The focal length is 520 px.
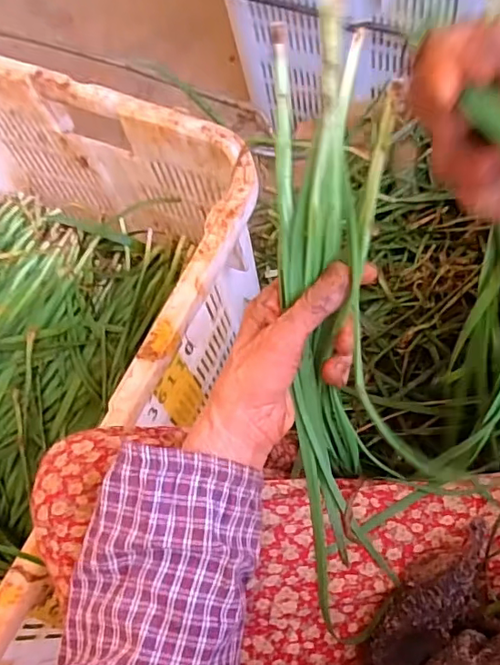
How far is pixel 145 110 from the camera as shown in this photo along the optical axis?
668 mm

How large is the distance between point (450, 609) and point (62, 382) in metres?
0.58

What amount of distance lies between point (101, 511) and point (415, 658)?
231 mm

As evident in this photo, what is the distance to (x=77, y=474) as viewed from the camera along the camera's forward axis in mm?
347

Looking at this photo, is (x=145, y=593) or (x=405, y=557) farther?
(x=405, y=557)

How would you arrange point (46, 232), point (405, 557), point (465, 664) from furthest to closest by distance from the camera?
point (46, 232)
point (405, 557)
point (465, 664)

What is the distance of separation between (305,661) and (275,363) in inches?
8.70

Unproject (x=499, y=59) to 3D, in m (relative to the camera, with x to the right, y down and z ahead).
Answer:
(0.095, -0.097, 0.213)

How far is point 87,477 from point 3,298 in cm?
48.8

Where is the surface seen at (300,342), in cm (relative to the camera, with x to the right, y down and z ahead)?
(3.2, 1.0, 31.9)

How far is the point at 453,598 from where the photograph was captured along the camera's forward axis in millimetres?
299

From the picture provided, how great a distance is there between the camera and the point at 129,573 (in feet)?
1.01

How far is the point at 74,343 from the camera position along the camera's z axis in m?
0.75

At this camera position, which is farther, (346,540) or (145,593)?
(346,540)

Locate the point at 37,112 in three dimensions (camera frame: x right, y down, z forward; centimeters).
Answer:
(-23.2, -23.2, 75.2)

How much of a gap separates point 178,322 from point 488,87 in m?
0.35

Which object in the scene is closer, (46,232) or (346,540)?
(346,540)

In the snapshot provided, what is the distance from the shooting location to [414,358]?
0.71 metres

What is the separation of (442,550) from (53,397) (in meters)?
0.56

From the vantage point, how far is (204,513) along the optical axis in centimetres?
30.0

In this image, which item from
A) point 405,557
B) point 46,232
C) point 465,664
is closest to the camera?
point 465,664

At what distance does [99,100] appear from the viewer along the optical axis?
0.69 metres

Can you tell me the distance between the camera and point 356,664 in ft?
1.13
